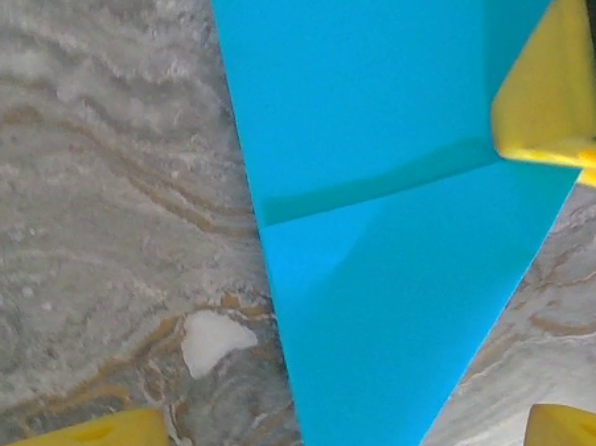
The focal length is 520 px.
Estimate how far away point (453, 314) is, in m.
0.131
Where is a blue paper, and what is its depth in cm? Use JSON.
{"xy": [373, 40], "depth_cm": 15.0}
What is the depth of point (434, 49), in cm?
14.5
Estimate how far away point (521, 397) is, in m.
0.169
